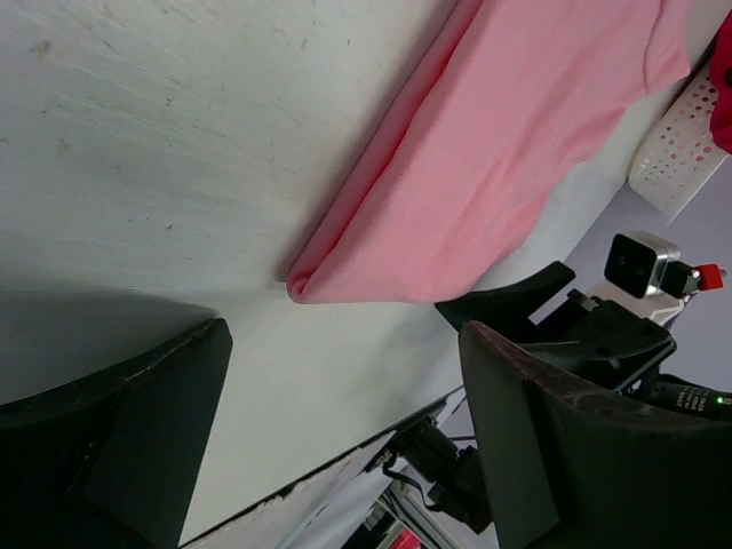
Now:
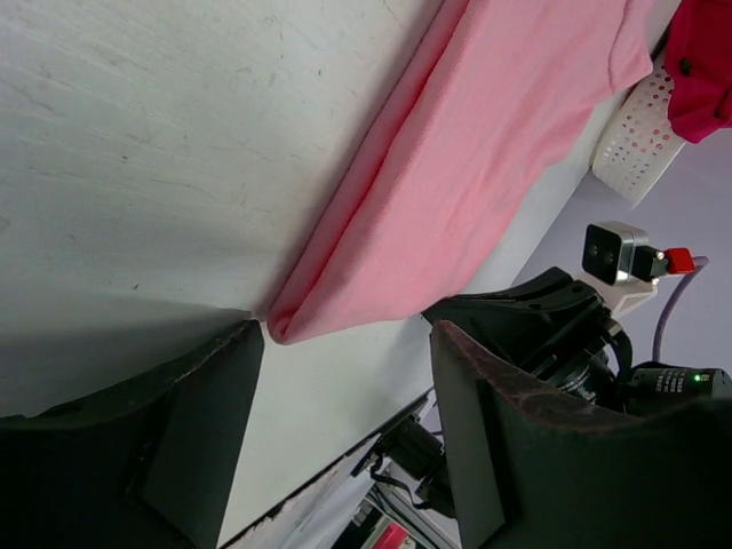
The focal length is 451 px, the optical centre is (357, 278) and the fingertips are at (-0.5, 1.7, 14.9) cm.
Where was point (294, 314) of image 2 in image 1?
[312, 274]
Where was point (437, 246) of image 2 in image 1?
[457, 229]
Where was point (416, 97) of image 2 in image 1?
[441, 71]
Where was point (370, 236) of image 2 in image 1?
[389, 199]
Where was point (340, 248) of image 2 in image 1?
[360, 213]
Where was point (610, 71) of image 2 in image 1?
[644, 69]
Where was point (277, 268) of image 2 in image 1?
[299, 229]
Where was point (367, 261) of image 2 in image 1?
[386, 228]
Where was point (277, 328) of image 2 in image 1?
[295, 287]
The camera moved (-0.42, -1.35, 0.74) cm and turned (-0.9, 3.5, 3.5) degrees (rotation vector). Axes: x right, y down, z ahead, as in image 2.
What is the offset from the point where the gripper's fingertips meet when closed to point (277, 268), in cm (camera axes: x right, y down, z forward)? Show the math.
In image 1: (299, 229)
Lens distortion: small
Without the rotation = (299, 229) rotated by (0.9, -3.5, -3.5) degrees = (267, 226)
Parallax in y = 226 - 268 = -42 px
Pixels from centre = 226 - 278 = -52 px
Depth = (focal length * move down - pixels from centre * move ahead) / parallax = (451 * (-1.35) - (-52) * 0.74) / (-42) = (-608.85 - (-38.48)) / (-42) = -570.37 / (-42) = 13.6 cm
Right of the camera = (x - centre x) * depth / focal length = (277 - 357) * 13.6 / 451 = -2.4 cm
Down from the camera = (y - centre y) * depth / focal length = (268 - 278) * 13.6 / 451 = -0.3 cm
From the fingertips = (right, down, depth) - fingertips = (-2.4, -0.3, 13.6) - (-0.5, 1.7, 14.9) = (-1.9, -2.0, -1.3) cm
Would the fingertips close on that exact spot? no
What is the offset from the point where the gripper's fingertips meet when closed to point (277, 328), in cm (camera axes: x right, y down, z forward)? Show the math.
In image 1: (295, 287)
Lens distortion: small
Without the rotation = (295, 287) rotated by (0.9, -3.5, -3.5) degrees = (267, 285)
Parallax in y = 285 - 328 = -43 px
Pixels from centre = 285 - 278 = 7 px
Depth = (focal length * move down - pixels from centre * move ahead) / parallax = (451 * (-1.35) - 7 * 0.74) / (-43) = (-608.85 - 5.18) / (-43) = -614.03 / (-43) = 14.3 cm
Right of the camera = (x - centre x) * depth / focal length = (277 - 357) * 14.3 / 451 = -2.5 cm
Down from the camera = (y - centre y) * depth / focal length = (328 - 278) * 14.3 / 451 = 1.6 cm
From the fingertips = (right, down, depth) - fingertips = (-2.5, 1.6, 14.3) - (-0.5, 1.7, 14.9) = (-2.0, -0.1, -0.6) cm
Would the fingertips close on that exact spot? maybe
